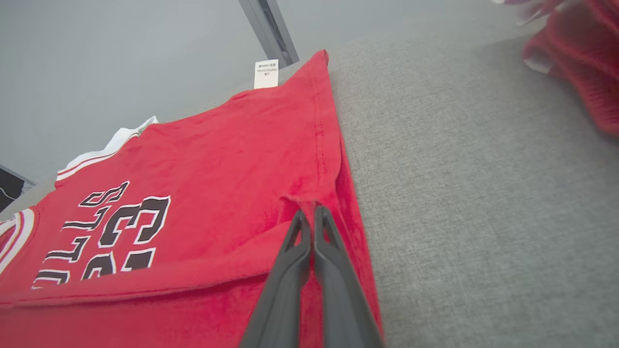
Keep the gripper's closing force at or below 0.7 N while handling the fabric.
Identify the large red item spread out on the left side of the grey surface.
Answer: It is a red sports jersey.
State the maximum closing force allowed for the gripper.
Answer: The maximum closing force is 0.7 N.
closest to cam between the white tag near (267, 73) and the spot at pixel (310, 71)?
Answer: The spot at pixel (310, 71)
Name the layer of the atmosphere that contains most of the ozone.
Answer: Most of the ozone is in the stratosphere.
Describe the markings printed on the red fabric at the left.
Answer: Black characters outlined in white
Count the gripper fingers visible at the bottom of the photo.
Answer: There are two gripper fingers.
